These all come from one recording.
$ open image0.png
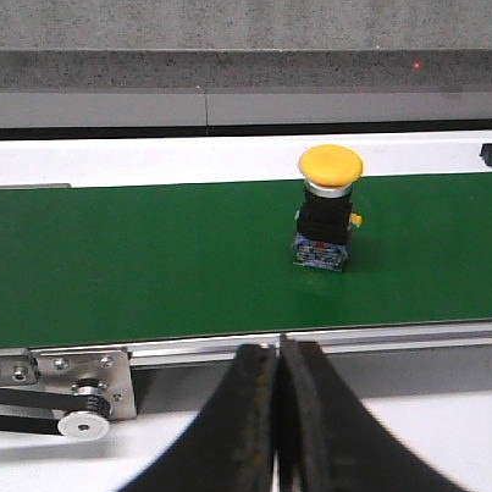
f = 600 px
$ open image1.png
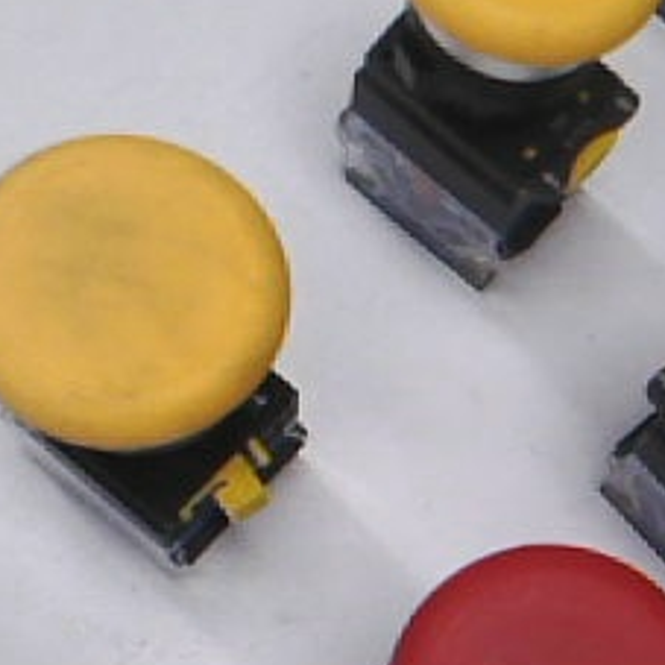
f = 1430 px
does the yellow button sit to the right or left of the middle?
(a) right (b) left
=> b
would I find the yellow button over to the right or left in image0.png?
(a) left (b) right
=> b
